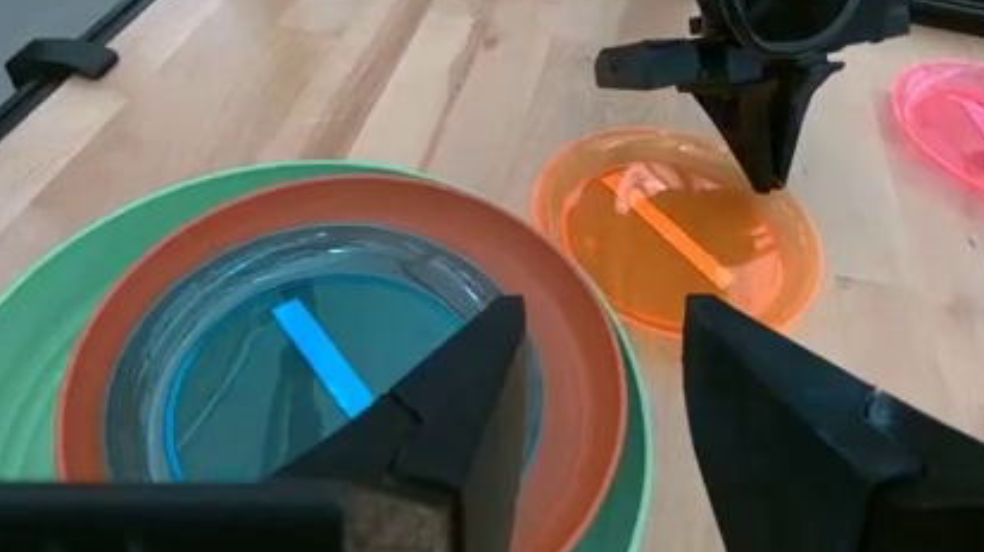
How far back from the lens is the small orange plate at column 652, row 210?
43.7 cm
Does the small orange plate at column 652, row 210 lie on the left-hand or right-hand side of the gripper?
Right
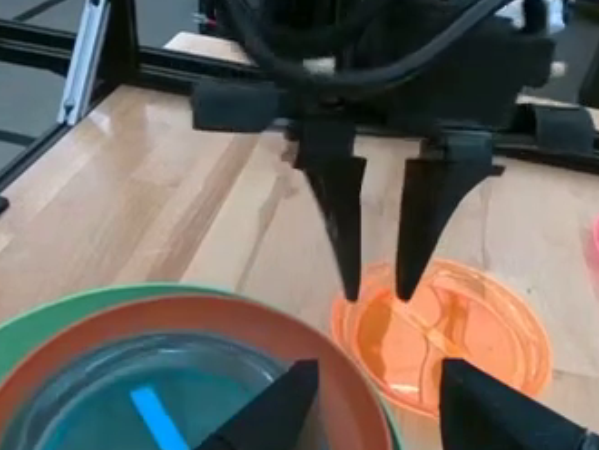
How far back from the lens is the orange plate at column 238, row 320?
34.6 cm
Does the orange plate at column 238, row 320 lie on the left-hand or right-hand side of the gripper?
Left
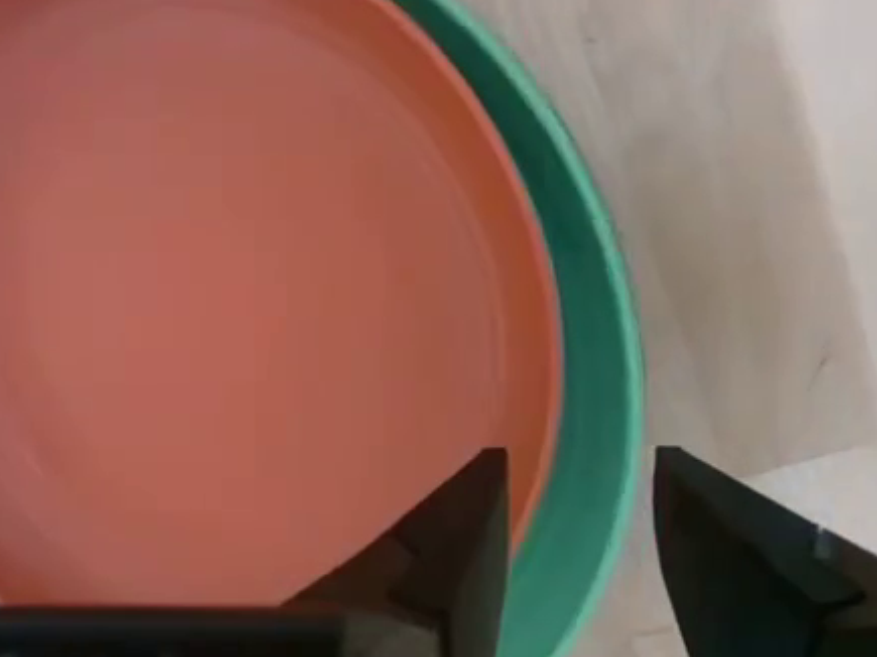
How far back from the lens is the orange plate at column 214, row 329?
18.5 cm
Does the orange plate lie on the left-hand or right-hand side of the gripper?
Left
